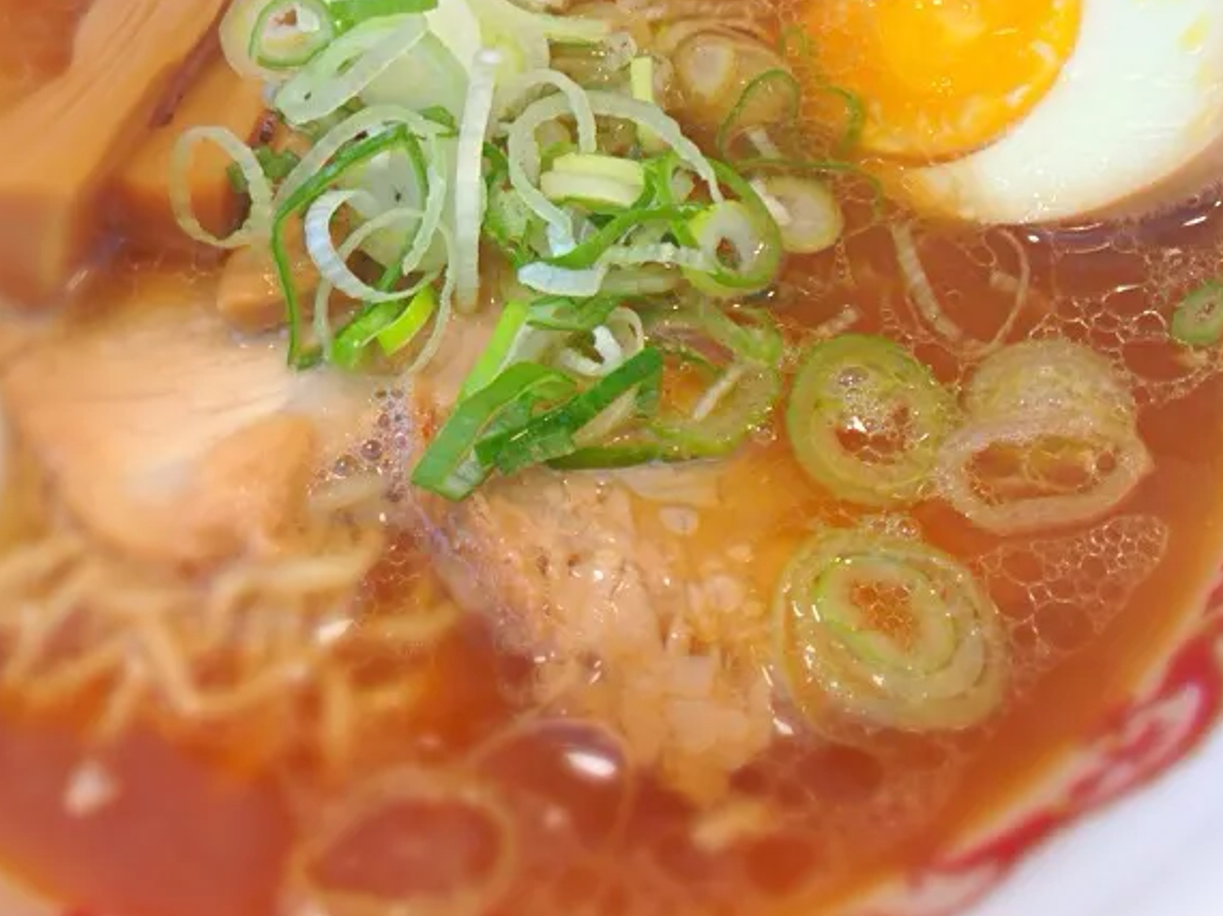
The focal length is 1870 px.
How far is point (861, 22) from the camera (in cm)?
20.7
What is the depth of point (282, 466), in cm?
18.8
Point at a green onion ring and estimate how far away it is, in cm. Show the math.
Position in the image: (880, 653)
Opposite edges: (782, 582), (1005, 691)
Span in pixels = sqrt((1005 - 782)^2 + (691 - 582)^2) = 248 px
Actual span ≈ 2.3 cm
Distance = focal length * actual span / span in pixels = 1870 * 2.3 / 248 = 17.3 cm
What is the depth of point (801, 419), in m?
0.186
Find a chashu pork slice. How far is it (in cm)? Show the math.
Position in the image: (634, 603)
Opposite edges: (428, 500), (775, 711)
Span in pixels = sqrt((775 - 428)^2 + (711 - 500)^2) = 406 px
Actual span ≈ 3.9 cm
Distance = focal length * actual span / span in pixels = 1870 * 3.9 / 406 = 18.0 cm
